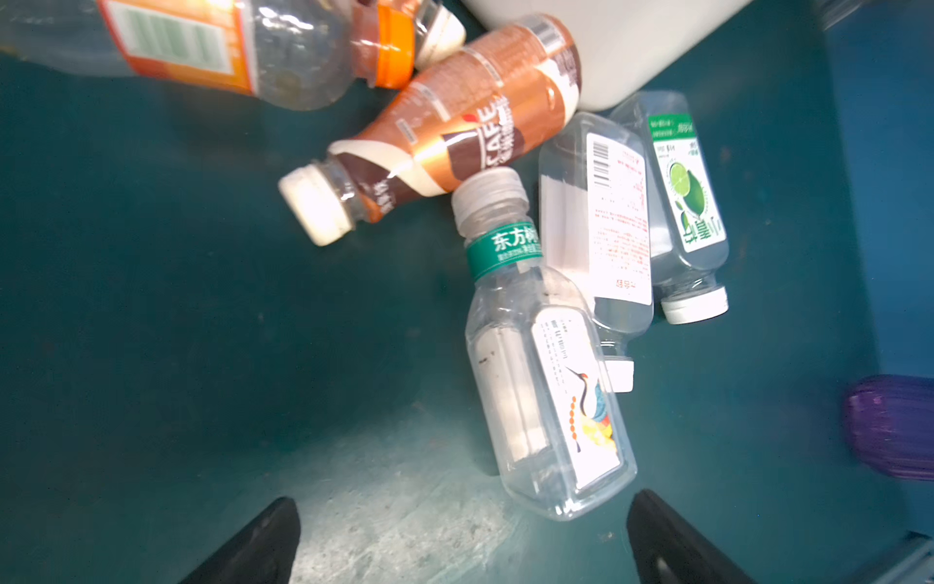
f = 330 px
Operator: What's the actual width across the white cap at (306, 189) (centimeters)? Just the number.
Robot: 1.9
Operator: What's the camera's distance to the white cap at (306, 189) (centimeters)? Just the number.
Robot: 14.1
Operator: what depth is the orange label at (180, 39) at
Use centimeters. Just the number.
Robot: 11.2
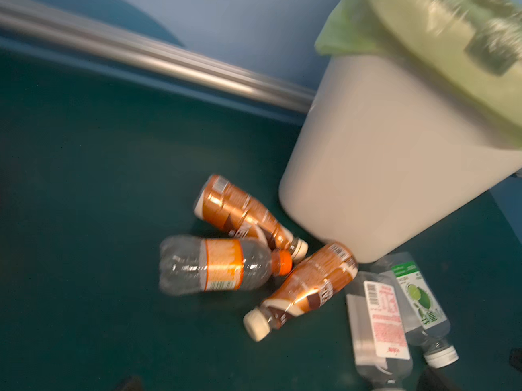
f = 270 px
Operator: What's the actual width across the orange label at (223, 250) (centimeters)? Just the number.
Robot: 4.0
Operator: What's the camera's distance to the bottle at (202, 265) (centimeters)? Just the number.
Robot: 29.0
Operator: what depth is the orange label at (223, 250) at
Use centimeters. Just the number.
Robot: 30.4
